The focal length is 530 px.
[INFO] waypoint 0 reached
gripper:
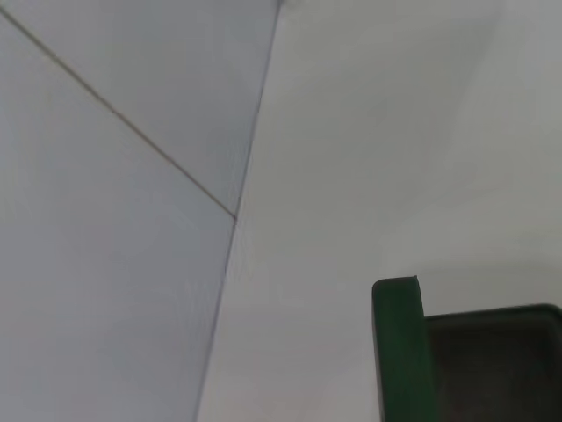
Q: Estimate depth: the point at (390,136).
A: 21.0 inches
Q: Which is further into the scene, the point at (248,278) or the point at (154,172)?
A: the point at (248,278)
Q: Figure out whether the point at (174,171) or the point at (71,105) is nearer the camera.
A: the point at (71,105)
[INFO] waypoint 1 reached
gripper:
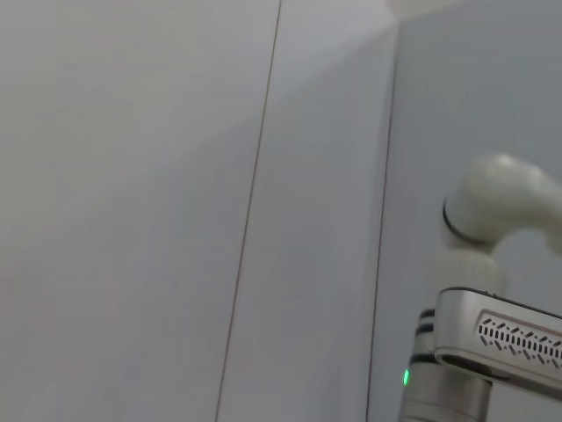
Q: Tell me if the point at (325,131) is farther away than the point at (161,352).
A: yes
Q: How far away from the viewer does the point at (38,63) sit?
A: 20.2 inches
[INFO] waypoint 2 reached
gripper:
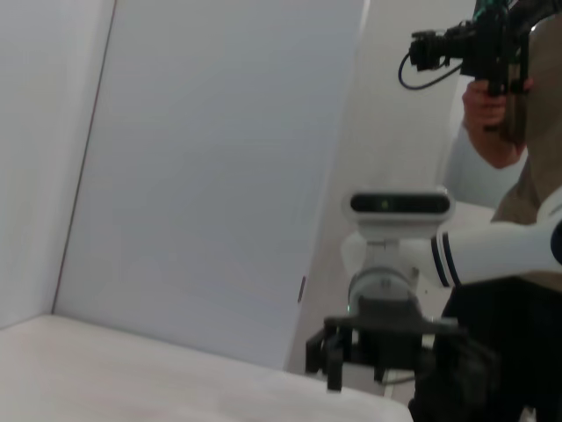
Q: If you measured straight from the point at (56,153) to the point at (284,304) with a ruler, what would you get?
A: 15.7 inches
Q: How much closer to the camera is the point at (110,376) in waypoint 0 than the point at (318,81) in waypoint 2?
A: 16.3 inches
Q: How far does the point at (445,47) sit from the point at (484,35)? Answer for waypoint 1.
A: 2.8 inches
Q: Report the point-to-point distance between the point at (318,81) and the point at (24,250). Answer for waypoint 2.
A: 19.0 inches
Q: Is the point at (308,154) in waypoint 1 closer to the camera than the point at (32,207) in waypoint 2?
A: no
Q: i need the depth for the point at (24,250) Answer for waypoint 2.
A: 28.9 inches
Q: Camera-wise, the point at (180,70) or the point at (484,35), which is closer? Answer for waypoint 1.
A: the point at (180,70)
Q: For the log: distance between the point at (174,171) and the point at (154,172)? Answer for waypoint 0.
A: 1.0 inches
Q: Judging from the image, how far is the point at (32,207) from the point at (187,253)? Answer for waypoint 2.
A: 9.0 inches
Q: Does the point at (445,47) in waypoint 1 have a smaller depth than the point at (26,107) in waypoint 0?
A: no
